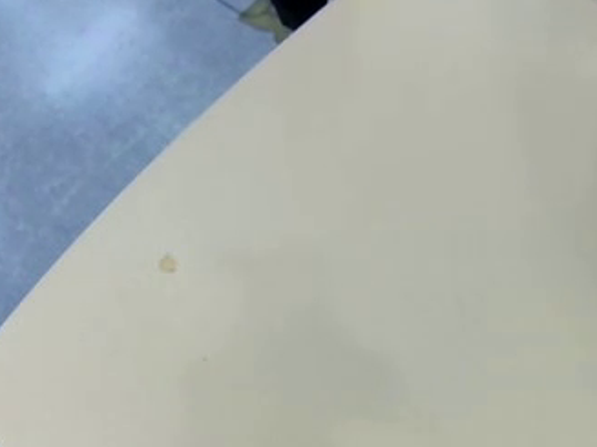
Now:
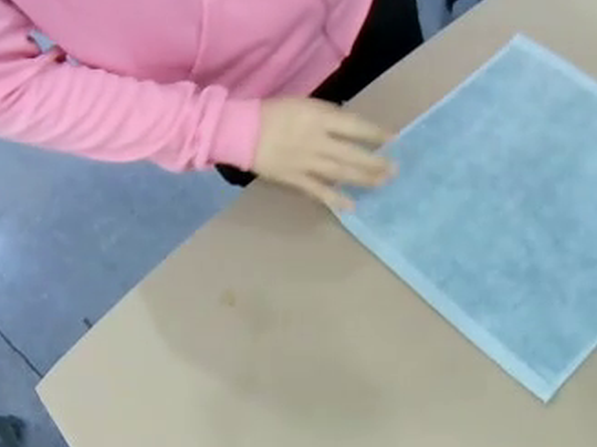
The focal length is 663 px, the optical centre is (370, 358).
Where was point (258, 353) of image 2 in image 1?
[205, 329]
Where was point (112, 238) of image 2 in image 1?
[64, 200]
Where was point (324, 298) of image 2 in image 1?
[281, 258]
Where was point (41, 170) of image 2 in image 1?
out of view
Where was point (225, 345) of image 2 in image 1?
[166, 322]
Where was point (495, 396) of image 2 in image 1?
[496, 372]
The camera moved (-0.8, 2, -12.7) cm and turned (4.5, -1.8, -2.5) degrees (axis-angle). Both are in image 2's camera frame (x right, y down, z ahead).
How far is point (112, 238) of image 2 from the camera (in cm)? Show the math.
Same point in image 1: (64, 200)
Lens distortion: too large to triangulate
Depth: about 187.4 cm
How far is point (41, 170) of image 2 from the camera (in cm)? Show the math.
Same point in image 1: out of view, so can't triangulate
Depth: about 202.5 cm
